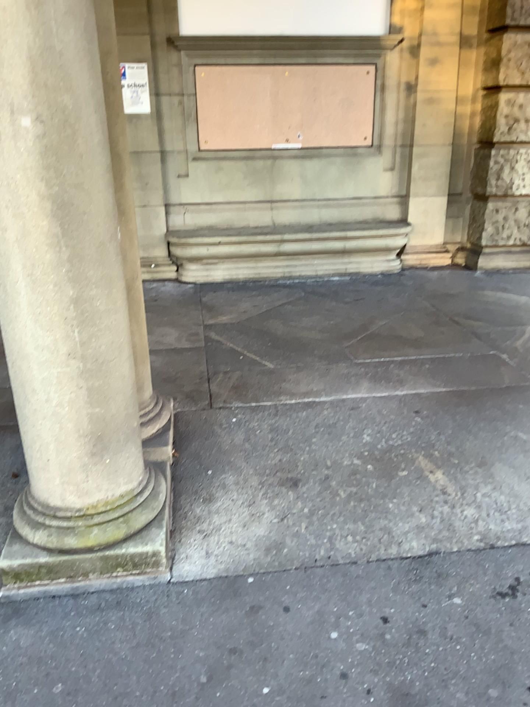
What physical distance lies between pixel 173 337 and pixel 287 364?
0.97 m

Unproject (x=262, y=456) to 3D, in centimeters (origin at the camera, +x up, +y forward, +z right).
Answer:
(-52, 278, -1)

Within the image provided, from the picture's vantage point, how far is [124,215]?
6.21ft

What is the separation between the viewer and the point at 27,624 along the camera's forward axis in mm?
1896

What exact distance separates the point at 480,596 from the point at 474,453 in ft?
2.98

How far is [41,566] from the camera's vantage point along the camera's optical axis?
6.76 ft

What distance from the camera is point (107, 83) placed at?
1722mm

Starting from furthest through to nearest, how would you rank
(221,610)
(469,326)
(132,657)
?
(469,326)
(221,610)
(132,657)

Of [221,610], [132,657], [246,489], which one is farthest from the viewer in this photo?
[246,489]

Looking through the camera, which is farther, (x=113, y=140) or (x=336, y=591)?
(x=336, y=591)

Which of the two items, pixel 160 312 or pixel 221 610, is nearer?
pixel 221 610

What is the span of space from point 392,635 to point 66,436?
123cm

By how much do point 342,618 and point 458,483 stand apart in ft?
3.05

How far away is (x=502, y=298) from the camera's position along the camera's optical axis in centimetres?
496

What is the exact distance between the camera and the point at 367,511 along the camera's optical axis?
7.82 ft

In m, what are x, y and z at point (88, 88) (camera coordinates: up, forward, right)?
(0.75, 1.69, -0.51)

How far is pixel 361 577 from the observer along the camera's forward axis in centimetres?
205

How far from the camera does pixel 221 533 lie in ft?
7.48

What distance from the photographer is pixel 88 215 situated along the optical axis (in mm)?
1762

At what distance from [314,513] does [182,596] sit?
2.13 ft

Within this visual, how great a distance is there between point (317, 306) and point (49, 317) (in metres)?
3.31

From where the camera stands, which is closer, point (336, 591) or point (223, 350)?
point (336, 591)

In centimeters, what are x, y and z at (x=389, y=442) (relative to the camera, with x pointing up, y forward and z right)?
(-47, 288, 62)
